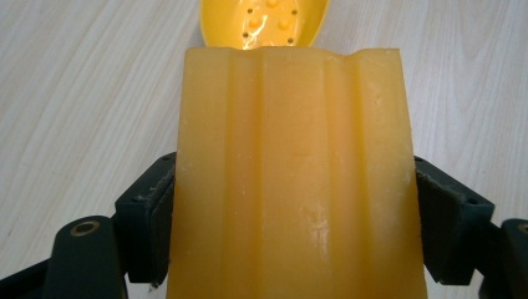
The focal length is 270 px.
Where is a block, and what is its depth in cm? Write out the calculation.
Pixel: (293, 173)
Edges: (177, 173), (415, 173)
Size in pixels = 415 - 177 = 238 px
Real size ≈ 6.7 cm
Depth = focal length * real size / size in pixels = 270 * 6.7 / 238 = 7.6 cm
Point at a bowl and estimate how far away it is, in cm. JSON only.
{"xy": [264, 21], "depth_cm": 19.9}
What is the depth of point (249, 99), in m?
0.079
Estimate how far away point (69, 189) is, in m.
0.194
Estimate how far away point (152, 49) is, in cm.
22.0
